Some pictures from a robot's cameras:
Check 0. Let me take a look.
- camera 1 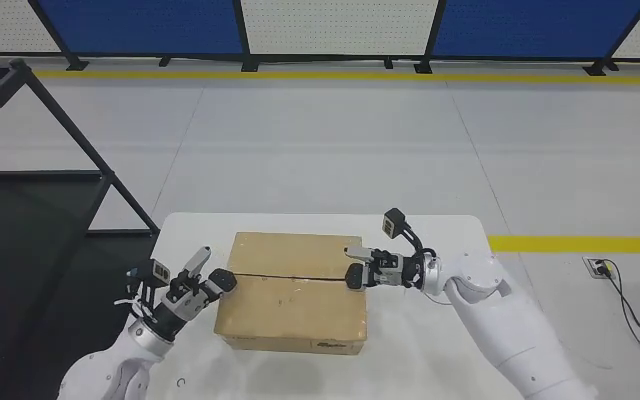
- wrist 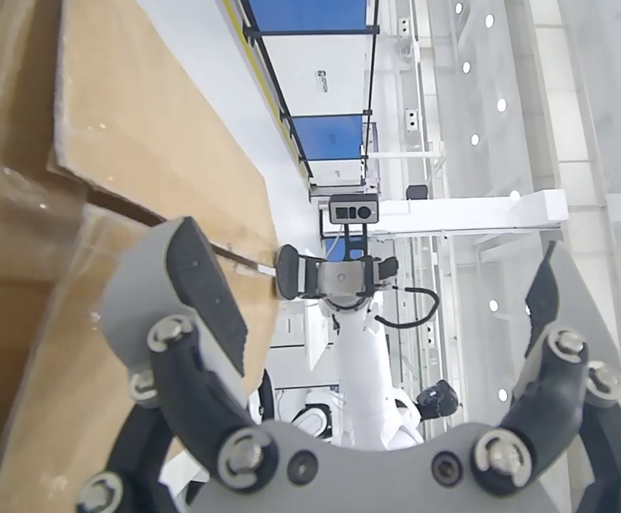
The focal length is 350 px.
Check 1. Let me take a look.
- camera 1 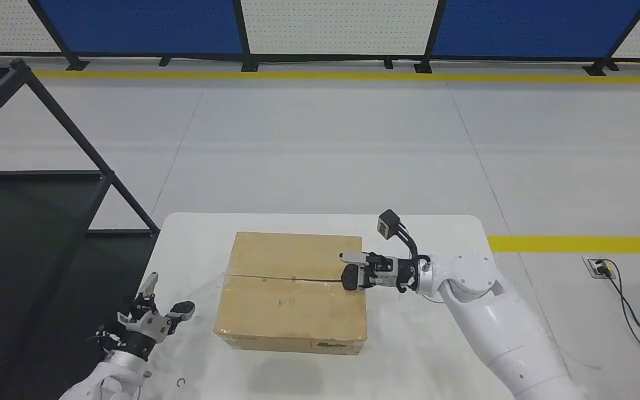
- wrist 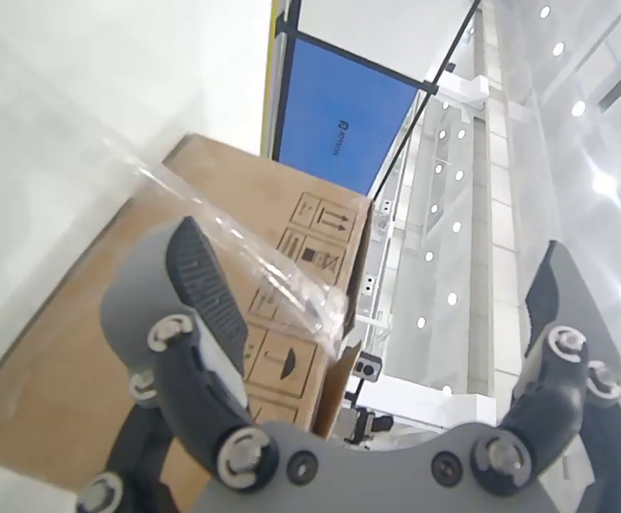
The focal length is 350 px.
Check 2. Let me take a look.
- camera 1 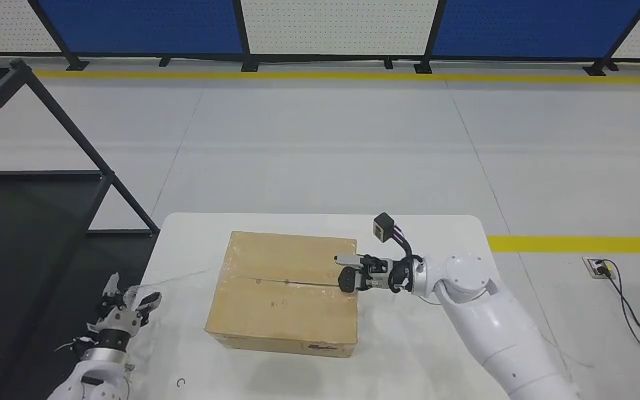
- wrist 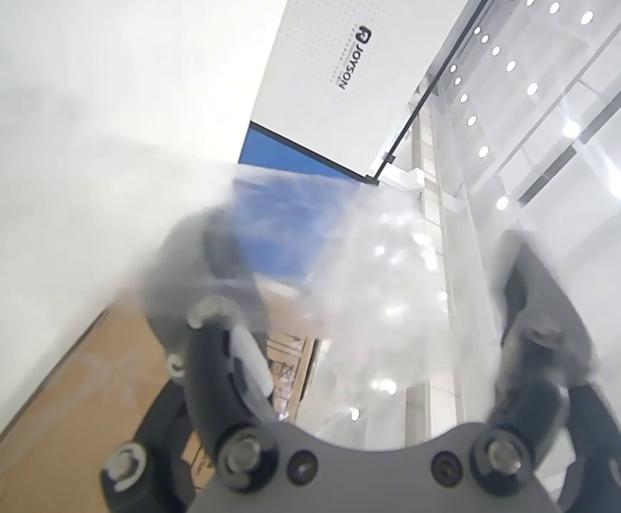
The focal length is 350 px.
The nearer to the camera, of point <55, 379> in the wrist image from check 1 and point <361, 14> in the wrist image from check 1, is point <55, 379> in the wrist image from check 1.
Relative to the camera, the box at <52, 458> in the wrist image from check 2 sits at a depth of 227 mm.
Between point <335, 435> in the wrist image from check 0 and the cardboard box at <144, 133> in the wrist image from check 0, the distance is 1993 mm.
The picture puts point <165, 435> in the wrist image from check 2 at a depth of 91 mm.
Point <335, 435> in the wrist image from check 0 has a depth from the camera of 1872 mm.
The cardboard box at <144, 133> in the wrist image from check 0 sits 158 mm from the camera.
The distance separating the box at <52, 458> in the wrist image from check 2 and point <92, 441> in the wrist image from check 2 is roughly 21 mm.
